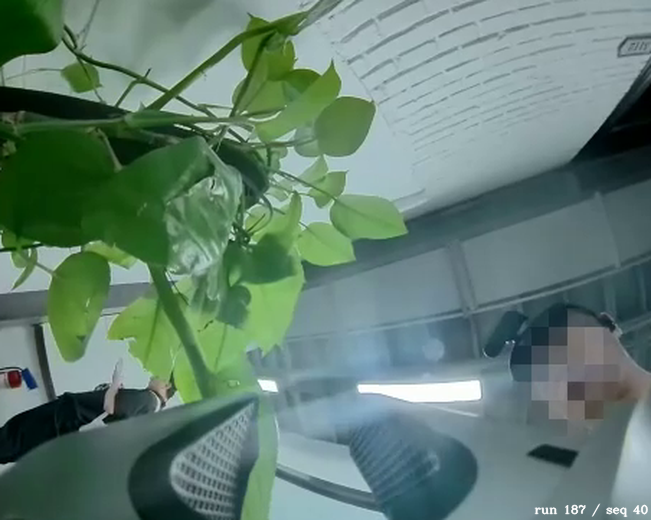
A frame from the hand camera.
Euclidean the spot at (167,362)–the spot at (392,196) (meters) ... 1.53
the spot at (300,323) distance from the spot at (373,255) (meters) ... 1.18
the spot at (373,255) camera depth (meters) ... 2.40
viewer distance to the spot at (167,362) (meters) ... 0.28
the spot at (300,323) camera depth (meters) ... 2.54
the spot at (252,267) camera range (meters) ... 0.28
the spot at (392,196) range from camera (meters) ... 1.48
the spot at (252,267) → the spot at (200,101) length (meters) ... 0.53
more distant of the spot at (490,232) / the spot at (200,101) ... spot at (490,232)
